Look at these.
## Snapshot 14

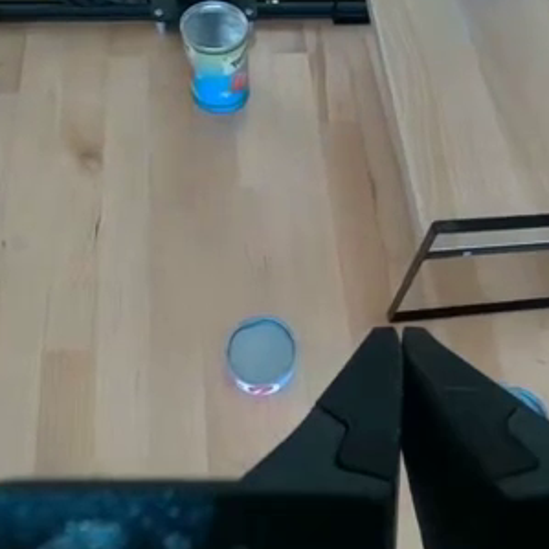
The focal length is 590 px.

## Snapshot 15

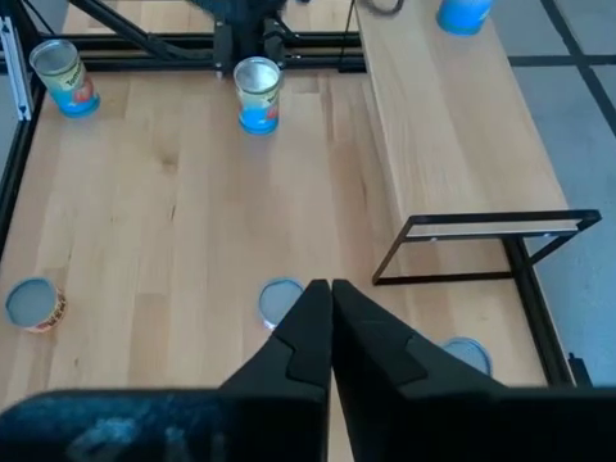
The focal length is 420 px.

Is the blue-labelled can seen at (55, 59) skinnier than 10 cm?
yes
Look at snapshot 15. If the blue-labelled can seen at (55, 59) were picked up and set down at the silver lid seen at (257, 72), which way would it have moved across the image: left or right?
right
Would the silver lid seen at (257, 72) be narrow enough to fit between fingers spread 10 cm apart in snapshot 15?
yes
